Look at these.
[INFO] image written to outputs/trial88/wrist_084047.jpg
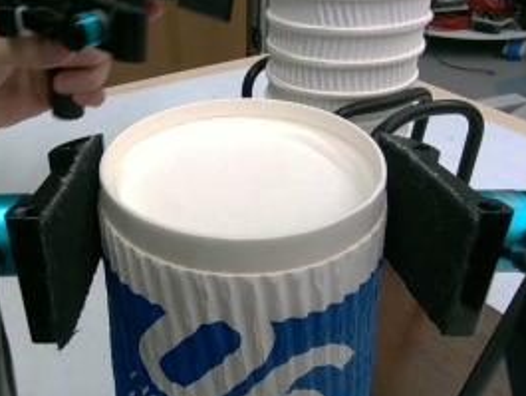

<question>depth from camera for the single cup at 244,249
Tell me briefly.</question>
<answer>0.072 m or so.</answer>
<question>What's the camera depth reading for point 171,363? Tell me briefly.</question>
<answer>Looks like 0.082 m.</answer>
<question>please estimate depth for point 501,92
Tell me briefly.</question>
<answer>Somewhere near 2.241 m.</answer>
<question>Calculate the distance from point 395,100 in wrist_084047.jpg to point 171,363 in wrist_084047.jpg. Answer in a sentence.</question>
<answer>The distance is about 0.170 m.</answer>
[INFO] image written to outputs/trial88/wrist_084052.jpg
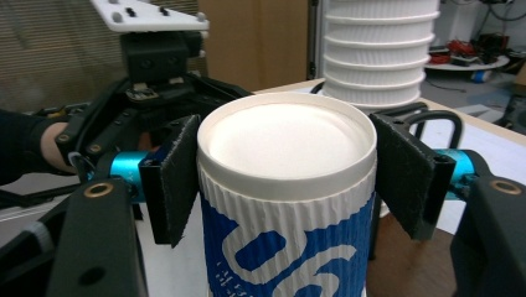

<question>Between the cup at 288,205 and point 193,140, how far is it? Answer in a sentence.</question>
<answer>They're about 0.042 m apart.</answer>
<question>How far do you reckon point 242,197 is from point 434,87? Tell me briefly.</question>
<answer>Straight line: 2.807 m.</answer>
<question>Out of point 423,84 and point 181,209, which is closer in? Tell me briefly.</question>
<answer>Looks like point 181,209.</answer>
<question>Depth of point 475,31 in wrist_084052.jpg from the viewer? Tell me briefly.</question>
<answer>Depth: 2.833 m.</answer>
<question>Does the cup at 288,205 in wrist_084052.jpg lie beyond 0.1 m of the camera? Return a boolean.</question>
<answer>false</answer>
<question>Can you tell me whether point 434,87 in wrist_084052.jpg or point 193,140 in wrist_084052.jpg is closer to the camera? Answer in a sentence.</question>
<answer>Pretty sure it's point 193,140 in wrist_084052.jpg.</answer>
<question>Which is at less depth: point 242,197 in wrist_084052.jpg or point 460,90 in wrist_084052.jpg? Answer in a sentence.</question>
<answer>Point 242,197 in wrist_084052.jpg is closest.</answer>
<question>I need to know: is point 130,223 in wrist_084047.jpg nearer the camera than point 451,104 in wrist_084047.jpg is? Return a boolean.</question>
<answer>true</answer>
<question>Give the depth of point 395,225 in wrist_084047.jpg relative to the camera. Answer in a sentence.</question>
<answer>It's about 0.103 m away.</answer>
